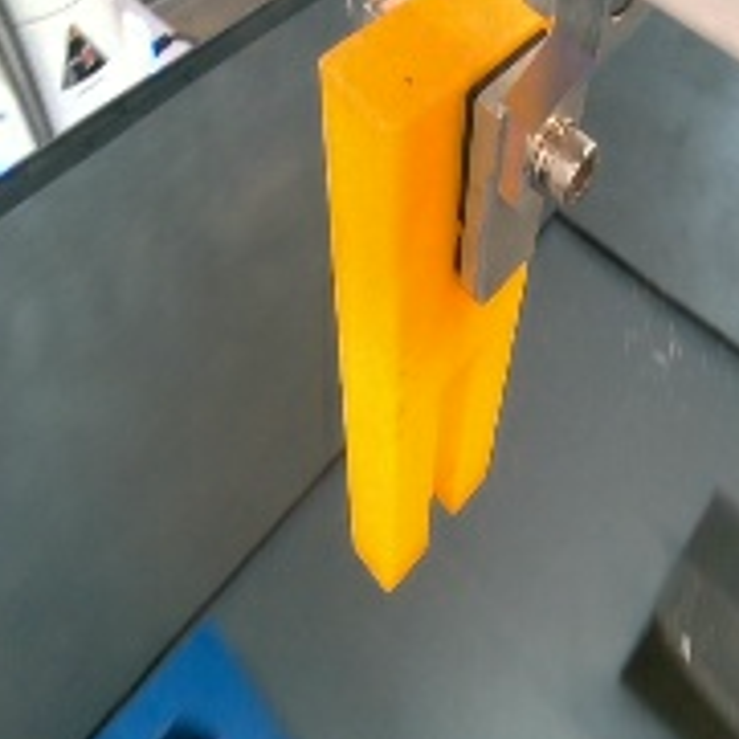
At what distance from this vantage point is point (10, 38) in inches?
18.11

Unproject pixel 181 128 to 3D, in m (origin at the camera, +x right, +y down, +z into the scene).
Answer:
(-0.115, -0.111, 0.397)

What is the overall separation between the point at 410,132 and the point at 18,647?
1.161 ft

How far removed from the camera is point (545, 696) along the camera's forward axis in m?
0.38

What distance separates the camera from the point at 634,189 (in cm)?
52.1

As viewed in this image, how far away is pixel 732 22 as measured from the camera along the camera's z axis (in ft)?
0.20

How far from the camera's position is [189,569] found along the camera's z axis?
16.01 inches

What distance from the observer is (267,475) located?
1.411 feet

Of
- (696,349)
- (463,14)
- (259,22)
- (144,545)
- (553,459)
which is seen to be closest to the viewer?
(463,14)

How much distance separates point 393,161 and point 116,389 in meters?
0.32

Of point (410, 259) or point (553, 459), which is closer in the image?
point (410, 259)

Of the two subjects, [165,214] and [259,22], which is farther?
[259,22]

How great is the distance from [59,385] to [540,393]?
32.4 centimetres

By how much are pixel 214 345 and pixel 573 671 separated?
270 mm

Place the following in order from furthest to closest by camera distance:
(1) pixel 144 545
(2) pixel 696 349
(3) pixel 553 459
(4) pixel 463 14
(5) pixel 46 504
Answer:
(2) pixel 696 349 > (3) pixel 553 459 > (1) pixel 144 545 > (5) pixel 46 504 > (4) pixel 463 14

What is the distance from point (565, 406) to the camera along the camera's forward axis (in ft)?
1.56

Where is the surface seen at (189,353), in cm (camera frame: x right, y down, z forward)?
(-11.1, -0.8, 40.3)

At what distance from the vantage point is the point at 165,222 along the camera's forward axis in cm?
39.4

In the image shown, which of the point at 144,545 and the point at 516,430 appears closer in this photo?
the point at 144,545

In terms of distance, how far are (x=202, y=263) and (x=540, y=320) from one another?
0.877 feet

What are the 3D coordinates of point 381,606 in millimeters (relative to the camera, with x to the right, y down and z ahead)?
(8, 113, 412)

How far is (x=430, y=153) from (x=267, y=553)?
0.35 m

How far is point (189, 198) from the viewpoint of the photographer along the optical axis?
0.40 meters
